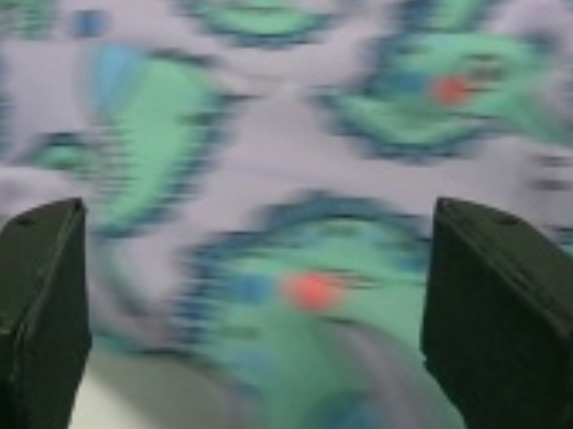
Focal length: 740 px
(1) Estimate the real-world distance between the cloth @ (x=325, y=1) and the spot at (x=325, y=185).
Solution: about 0.083 meters
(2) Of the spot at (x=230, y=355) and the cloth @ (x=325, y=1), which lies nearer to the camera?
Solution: the spot at (x=230, y=355)
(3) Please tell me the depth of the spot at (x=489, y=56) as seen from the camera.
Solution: about 0.234 meters
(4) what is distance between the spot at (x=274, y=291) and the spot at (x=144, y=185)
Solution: about 0.051 meters
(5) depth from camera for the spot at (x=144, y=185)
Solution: about 0.199 meters
